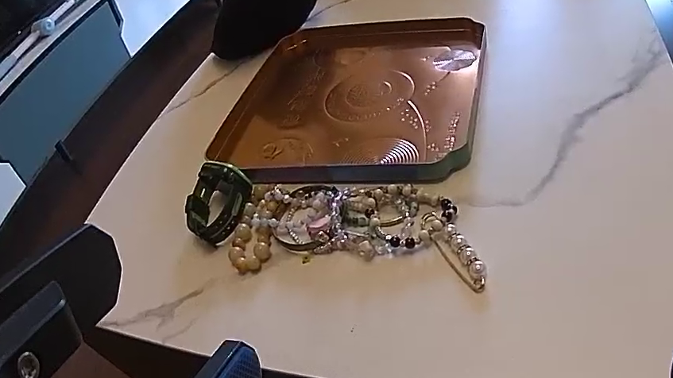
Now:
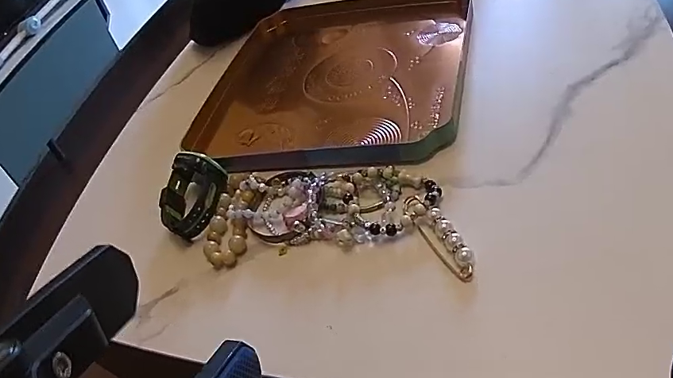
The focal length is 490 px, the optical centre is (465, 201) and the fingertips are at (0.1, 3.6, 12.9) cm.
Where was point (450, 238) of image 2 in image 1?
[464, 252]
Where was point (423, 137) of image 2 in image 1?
[440, 159]
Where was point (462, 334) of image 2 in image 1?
[474, 339]
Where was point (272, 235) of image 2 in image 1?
[296, 244]
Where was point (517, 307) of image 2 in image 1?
[526, 316]
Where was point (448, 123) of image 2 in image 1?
[463, 146]
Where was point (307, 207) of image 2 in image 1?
[330, 219]
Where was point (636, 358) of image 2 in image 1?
[633, 363]
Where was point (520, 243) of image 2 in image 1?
[528, 259]
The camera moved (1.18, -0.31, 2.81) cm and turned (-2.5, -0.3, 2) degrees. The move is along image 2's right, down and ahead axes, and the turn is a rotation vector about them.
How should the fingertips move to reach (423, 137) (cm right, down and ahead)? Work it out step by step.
Same point in image 1: (440, 159)
Lens distortion: small
Corrected for the turn = (440, 159) rotated by (2.5, 0.3, -2) degrees = (441, 138)
Disparity in x = 441 - 423 = 18 px
Pixels from centre = 441 - 465 = -24 px
Depth = (focal length * move right - pixels from centre * move ahead) / disparity = (490 * 1.18 - (-24) * 2.81) / 18 = (578.2 - (-67.44)) / 18 = 645.64 / 18 = 35.9 cm
Right of the camera = (x - centre x) * depth / focal length = (423 - 465) * 35.9 / 490 = -3.1 cm
Down from the camera = (y - centre y) * depth / focal length = (137 - 201) * 35.9 / 490 = -4.7 cm
From the fingertips = (right, down, depth) - fingertips = (-3.1, -4.7, 35.9) - (0.1, 3.6, 12.9) = (-3.2, -8.3, 23.0) cm
Would the fingertips close on that exact spot? no
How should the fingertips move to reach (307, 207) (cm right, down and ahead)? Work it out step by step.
Same point in image 1: (330, 219)
Lens distortion: too large to triangulate
Depth: about 32.8 cm
Right of the camera: about -11.0 cm
Down from the camera: about 0.4 cm
From the fingertips = (right, down, depth) - fingertips = (-11.0, 0.4, 32.8) - (0.1, 3.6, 12.9) = (-11.1, -3.2, 19.9) cm
Would the fingertips close on that exact spot? no
